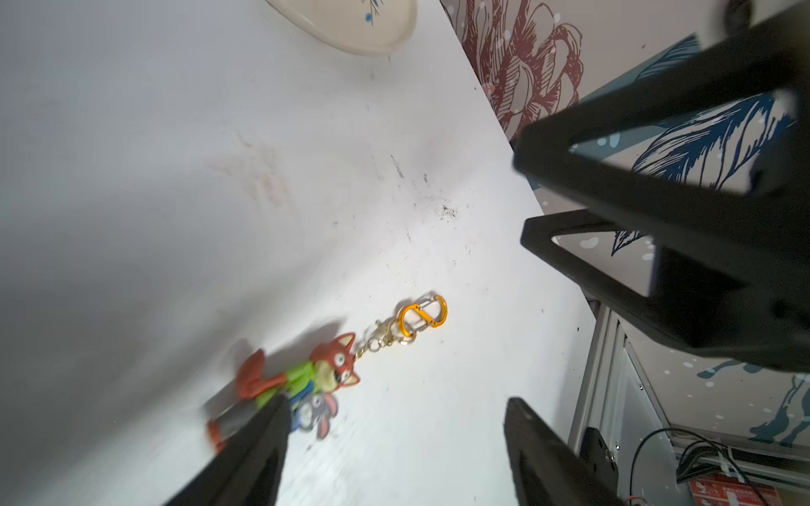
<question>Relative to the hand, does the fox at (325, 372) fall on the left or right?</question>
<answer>left</answer>
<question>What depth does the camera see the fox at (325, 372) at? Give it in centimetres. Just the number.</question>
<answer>15.6</answer>
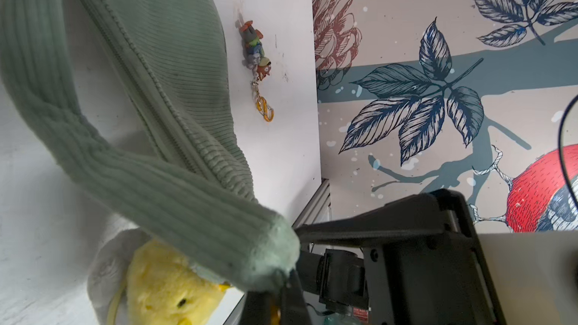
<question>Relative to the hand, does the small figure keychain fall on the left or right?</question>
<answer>left</answer>
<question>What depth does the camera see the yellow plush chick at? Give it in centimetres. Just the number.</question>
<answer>12.5</answer>
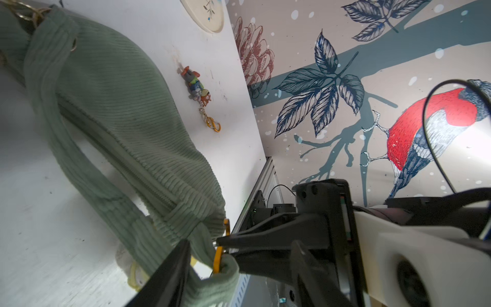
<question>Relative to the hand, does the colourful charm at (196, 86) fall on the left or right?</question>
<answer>left</answer>
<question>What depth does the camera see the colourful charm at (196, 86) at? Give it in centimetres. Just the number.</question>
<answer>34.4</answer>
